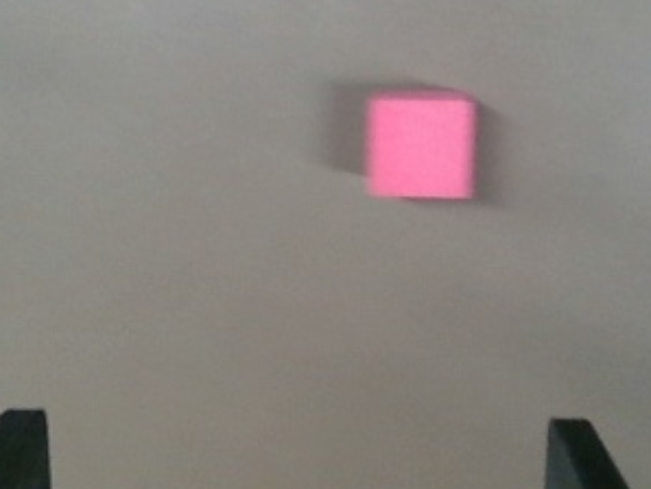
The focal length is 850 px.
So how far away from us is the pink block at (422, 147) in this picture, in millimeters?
~502 millimeters
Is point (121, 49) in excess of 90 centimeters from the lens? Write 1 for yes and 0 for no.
0
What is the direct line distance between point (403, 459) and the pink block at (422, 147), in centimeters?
~24.2 centimeters
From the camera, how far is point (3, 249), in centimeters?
~61.6 centimeters
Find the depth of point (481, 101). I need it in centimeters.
~55.0 centimeters
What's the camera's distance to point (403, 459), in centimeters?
~62.2 centimeters
